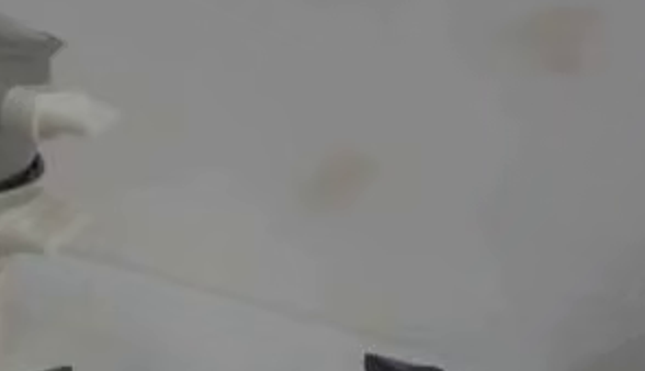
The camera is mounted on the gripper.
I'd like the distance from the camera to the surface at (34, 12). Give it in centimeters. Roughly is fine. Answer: 67 centimetres.
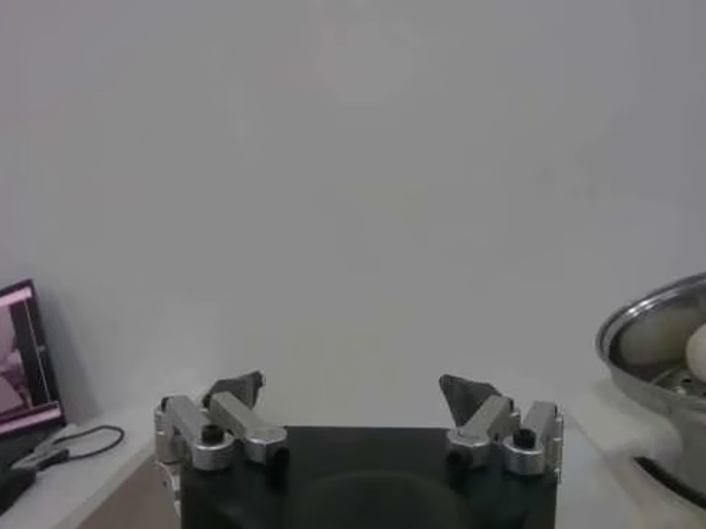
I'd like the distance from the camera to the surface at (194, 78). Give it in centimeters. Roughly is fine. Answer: 70 centimetres.
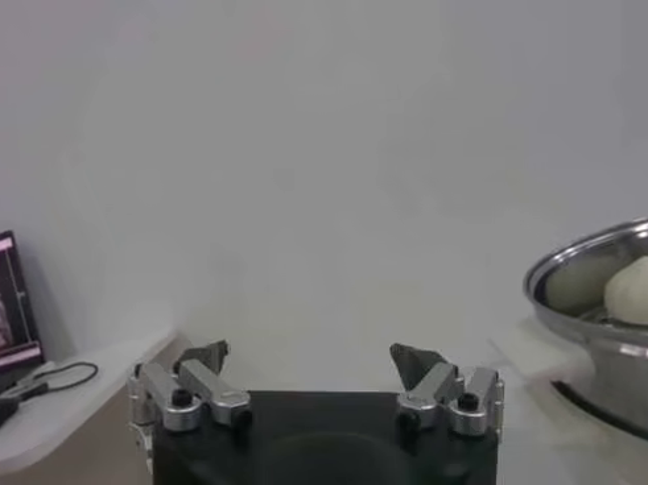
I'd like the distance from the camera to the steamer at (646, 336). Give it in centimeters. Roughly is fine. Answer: 26 centimetres.
